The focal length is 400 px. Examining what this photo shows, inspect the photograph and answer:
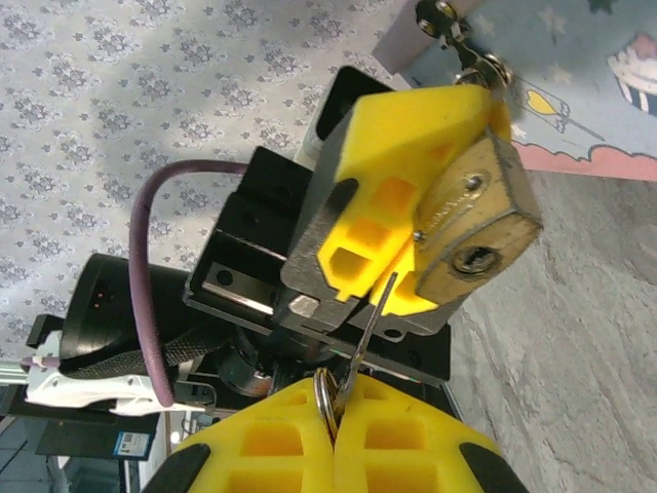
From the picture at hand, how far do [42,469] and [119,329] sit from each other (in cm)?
480.4

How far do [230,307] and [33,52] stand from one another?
705 mm

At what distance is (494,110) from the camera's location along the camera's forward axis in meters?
0.10

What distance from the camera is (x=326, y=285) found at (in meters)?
0.12

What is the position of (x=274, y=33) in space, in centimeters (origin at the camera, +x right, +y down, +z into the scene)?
(-8.4, -32.6, 60.8)

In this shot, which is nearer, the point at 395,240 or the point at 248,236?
the point at 395,240

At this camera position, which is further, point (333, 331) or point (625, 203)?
point (625, 203)

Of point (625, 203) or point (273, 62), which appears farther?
point (273, 62)

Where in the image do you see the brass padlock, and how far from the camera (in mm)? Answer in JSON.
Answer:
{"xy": [477, 220], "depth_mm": 75}

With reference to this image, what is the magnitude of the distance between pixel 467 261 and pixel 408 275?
0.121 feet

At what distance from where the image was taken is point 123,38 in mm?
605

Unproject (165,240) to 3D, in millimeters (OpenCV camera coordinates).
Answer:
(-292, -11, 711)

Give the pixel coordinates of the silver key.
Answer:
(370,329)

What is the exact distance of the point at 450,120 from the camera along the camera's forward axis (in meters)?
0.10

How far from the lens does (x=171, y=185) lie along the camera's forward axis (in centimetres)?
67.9

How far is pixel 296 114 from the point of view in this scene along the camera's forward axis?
0.65 m

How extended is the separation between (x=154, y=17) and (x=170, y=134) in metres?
0.17

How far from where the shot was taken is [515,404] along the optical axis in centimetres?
28.1

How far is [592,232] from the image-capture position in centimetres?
22.1
